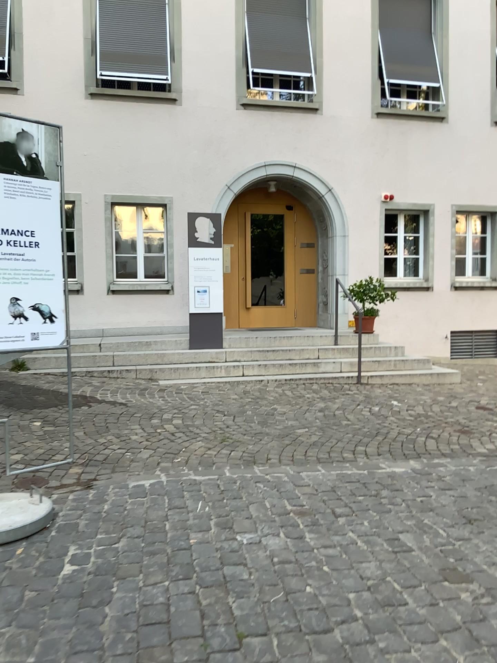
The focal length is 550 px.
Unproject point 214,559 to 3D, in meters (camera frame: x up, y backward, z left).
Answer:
(-1.13, -2.64, 0.16)

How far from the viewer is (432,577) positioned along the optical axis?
8.28 ft

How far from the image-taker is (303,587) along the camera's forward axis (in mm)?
2381

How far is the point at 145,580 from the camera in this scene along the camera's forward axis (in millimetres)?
2426

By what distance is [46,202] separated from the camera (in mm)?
3189

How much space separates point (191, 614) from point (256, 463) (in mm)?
2147

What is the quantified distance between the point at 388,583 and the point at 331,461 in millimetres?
1983

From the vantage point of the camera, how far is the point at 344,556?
270cm

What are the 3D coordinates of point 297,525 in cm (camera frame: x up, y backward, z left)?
(-113, -309, -28)

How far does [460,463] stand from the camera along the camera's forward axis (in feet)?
14.4

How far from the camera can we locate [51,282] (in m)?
3.20

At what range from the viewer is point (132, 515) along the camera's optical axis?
3170 millimetres

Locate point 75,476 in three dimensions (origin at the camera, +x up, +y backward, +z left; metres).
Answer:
(-1.05, -3.82, 1.19)

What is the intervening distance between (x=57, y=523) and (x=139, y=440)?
5.61 feet

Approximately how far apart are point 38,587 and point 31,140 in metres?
2.32

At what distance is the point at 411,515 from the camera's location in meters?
3.29
